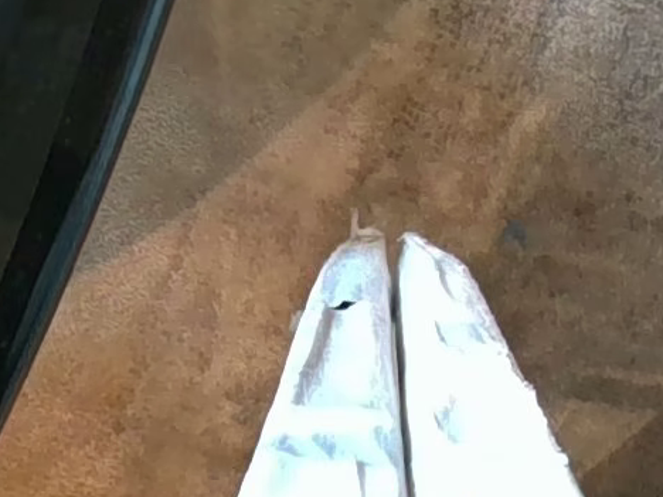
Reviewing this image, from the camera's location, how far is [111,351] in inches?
22.22

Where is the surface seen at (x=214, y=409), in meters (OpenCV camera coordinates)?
(-0.074, 0.102, 0.569)

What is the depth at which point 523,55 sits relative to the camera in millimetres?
546

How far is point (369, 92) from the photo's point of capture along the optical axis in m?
0.55

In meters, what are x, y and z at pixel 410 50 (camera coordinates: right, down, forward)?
(0.045, -0.114, 0.545)

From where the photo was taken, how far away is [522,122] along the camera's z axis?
1.807 feet

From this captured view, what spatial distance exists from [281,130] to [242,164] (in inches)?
1.19

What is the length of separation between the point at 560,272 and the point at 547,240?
2.2 cm

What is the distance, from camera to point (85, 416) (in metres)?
0.57

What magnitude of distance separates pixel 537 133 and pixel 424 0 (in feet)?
0.33

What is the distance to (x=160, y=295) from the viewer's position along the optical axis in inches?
22.07

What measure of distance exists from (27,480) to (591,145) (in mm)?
407

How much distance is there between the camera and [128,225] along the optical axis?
556 millimetres

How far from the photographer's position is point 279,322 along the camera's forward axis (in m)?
0.56

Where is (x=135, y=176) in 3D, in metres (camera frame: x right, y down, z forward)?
(-0.118, -0.042, 0.552)

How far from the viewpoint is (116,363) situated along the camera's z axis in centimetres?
56.6
